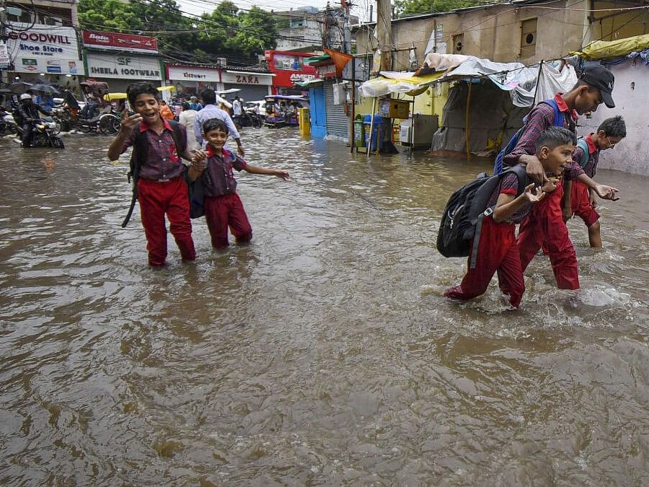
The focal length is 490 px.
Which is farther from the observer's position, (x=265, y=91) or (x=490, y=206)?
(x=265, y=91)

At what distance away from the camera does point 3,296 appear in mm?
4368

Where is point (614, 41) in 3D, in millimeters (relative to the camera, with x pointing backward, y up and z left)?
(-10322, 4456, -6383)

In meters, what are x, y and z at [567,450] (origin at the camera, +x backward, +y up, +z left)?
(-2.16, -0.95, -1.12)

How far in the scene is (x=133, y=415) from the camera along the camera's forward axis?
2.61m

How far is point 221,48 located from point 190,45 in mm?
2601

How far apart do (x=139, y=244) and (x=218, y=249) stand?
43.1 inches

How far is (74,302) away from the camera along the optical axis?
165 inches

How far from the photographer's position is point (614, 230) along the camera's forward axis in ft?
19.8

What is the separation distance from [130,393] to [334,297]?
1806 mm

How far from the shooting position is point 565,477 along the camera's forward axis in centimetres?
201

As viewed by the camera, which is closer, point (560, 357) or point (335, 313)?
point (560, 357)

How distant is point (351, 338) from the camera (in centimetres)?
339

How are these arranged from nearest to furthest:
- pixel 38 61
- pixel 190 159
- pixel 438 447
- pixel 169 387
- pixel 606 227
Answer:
pixel 438 447 → pixel 169 387 → pixel 190 159 → pixel 606 227 → pixel 38 61

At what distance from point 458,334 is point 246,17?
4740cm

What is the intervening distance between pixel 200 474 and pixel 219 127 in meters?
3.43

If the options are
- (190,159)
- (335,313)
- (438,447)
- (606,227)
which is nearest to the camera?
(438,447)

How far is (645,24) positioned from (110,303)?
1534 cm

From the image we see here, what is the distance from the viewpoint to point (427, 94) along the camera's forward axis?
59.5 feet

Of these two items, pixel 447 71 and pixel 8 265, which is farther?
pixel 447 71

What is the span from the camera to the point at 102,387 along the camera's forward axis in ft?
9.53

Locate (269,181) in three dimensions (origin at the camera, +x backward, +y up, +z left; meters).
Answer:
(-10.46, 1.31, 1.15)

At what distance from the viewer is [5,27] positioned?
79.4 feet
